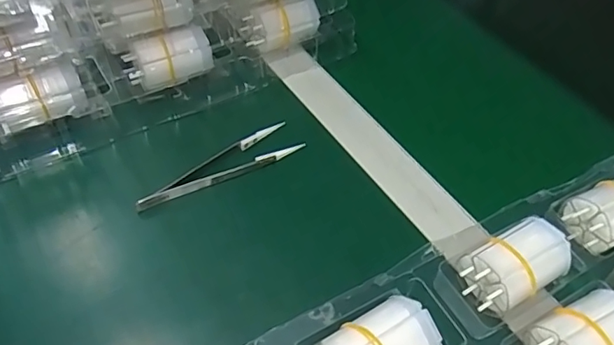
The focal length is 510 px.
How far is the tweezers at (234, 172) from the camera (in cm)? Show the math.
Edge pixels: (136, 209), (306, 143)
Physical size across the line of sight ≈ 12.7 cm
Size in the image = √((306 - 136)² + (209 - 143)²) = 182 px
Distance = focal length × physical size / size in the image = 510 × 12.7 / 182 = 35.6 cm
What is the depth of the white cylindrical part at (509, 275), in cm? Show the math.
Edge pixels: (464, 294), (563, 232)
Physical size across the line of sight ≈ 7.0 cm
Size in the image = √((563 - 464)² + (294 - 232)²) = 117 px
Distance = focal length × physical size / size in the image = 510 × 7.0 / 117 = 30.5 cm
